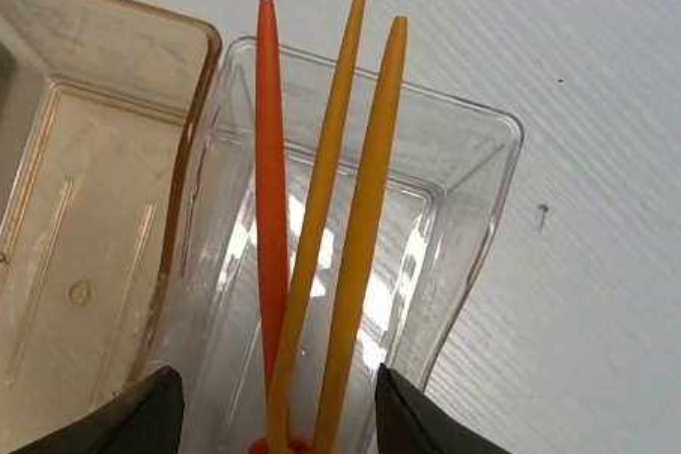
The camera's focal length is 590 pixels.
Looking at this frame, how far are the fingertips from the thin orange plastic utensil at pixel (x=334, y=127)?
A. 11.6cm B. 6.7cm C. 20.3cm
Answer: B
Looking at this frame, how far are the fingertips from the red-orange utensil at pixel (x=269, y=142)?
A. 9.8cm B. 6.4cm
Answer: B
